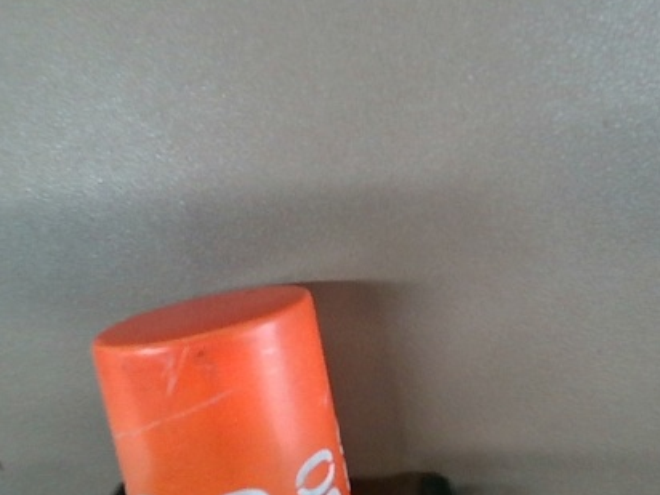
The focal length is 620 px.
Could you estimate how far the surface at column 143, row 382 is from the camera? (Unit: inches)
4.4 in
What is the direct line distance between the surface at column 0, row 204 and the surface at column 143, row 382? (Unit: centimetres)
7.8 cm
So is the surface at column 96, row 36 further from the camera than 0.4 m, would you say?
no
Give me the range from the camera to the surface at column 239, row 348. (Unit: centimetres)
11.3 cm
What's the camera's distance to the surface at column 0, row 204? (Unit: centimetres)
15.9 cm
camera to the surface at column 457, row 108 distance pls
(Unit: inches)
5.3 in
